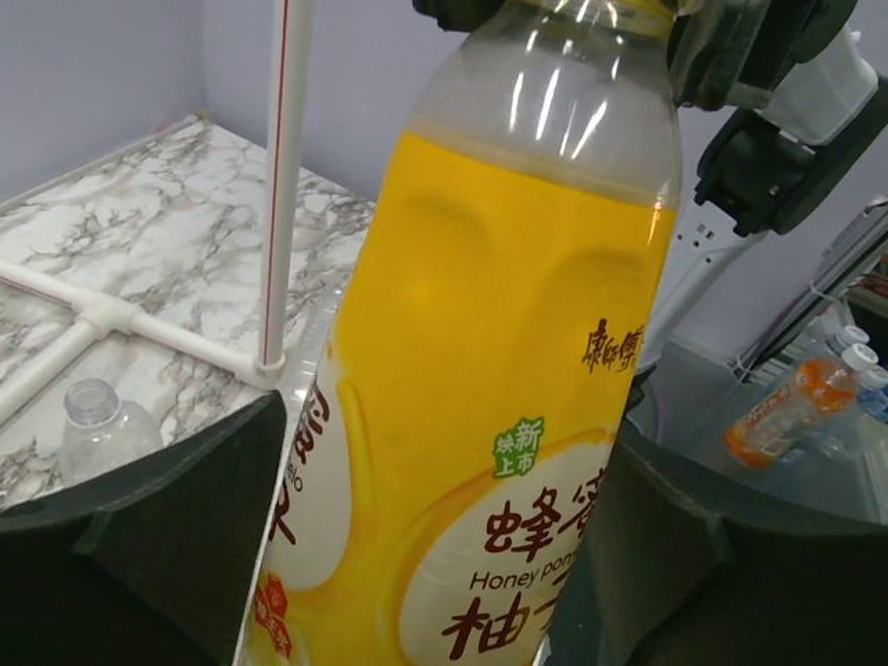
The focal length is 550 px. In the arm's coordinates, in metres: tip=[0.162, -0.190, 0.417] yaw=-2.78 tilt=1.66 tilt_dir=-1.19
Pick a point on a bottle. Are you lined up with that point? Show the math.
Bottle: pixel (108, 433)
Where the gripper would land if it went straight down: below the image
Offset right in the image ≈ -0.156 m
Offset up in the image ≈ 0.110 m
Image right, in the arm's axes = (cos(yaw), sin(yaw)) = (cos(-2.78), sin(-2.78)) = (-0.935, -0.354)
Image up, in the arm's axes = (-sin(yaw), cos(yaw)) = (0.354, -0.935)
Move = offset right * image right + offset up * image up = -0.156 * (-0.935, -0.354) + 0.110 * (0.354, -0.935) = (0.185, -0.048) m
Goal = tip + move = (0.162, -0.190) + (0.185, -0.048) = (0.347, -0.238) m
Distance to move = sqrt(0.185^2 + (-0.048)^2) = 0.191 m
Lined up (within 0.02 m)? 0.191 >= 0.02, so no
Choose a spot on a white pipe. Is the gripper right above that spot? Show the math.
White pipe: pixel (272, 257)
Where the gripper would land if it went straight down: below the image
Offset right in the image ≈ -0.096 m
Offset up in the image ≈ 0.295 m
Image right, in the arm's axes = (cos(yaw), sin(yaw)) = (cos(-2.78), sin(-2.78)) = (-0.935, -0.354)
Image up, in the arm's axes = (-sin(yaw), cos(yaw)) = (0.354, -0.935)
Move = offset right * image right + offset up * image up = -0.096 * (-0.935, -0.354) + 0.295 * (0.354, -0.935) = (0.194, -0.242) m
Goal = tip + move = (0.162, -0.190) + (0.194, -0.242) = (0.356, -0.432) m
Distance to move = sqrt(0.194^2 + (-0.242)^2) = 0.310 m
Lined up (within 0.02 m)? 0.310 >= 0.02, so no
